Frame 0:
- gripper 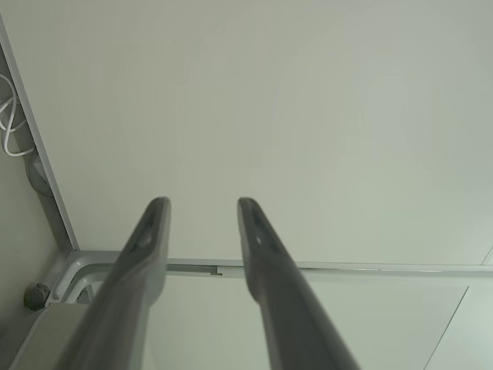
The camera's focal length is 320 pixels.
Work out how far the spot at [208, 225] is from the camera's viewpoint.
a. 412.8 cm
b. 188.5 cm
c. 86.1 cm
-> c. 86.1 cm
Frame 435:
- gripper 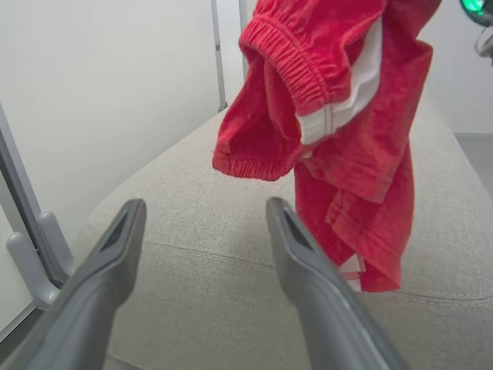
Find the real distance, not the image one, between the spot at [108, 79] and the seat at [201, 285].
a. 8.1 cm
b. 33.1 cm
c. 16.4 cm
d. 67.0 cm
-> d. 67.0 cm
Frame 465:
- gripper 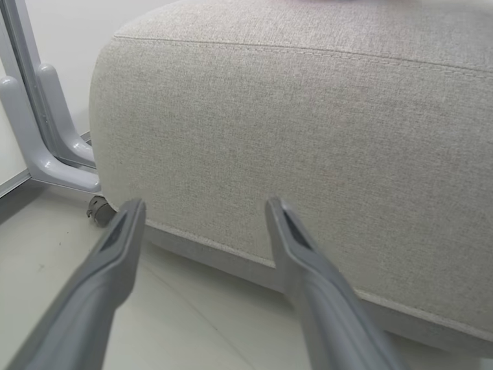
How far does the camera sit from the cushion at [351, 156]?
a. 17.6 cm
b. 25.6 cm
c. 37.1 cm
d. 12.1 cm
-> b. 25.6 cm
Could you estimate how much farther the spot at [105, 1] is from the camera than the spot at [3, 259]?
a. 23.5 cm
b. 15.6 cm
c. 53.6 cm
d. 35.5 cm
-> b. 15.6 cm
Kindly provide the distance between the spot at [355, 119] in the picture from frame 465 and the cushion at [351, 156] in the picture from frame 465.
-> 2.8 cm
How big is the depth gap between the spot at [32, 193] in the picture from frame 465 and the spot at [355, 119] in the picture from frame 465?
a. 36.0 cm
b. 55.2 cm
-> a. 36.0 cm
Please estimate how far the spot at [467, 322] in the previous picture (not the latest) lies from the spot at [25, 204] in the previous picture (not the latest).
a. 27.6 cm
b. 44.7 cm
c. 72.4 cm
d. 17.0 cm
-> c. 72.4 cm
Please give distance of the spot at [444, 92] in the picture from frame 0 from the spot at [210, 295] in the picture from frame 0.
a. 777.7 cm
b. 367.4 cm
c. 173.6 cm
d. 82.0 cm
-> d. 82.0 cm
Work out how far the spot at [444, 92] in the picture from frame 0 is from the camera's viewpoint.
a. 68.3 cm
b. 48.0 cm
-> a. 68.3 cm
